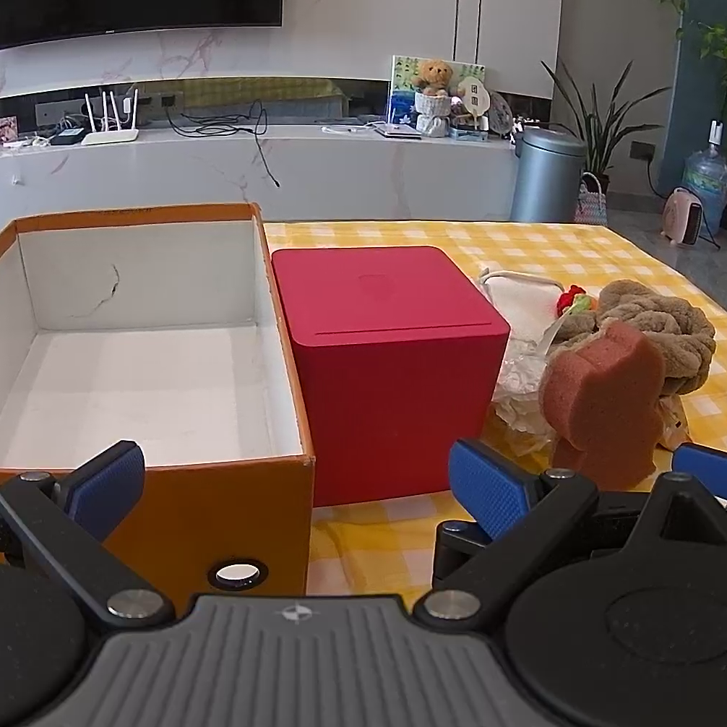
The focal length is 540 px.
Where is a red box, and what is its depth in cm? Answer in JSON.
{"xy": [399, 346], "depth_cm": 26.1}
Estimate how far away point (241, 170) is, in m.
1.74
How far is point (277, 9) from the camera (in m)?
1.62
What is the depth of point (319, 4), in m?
1.71
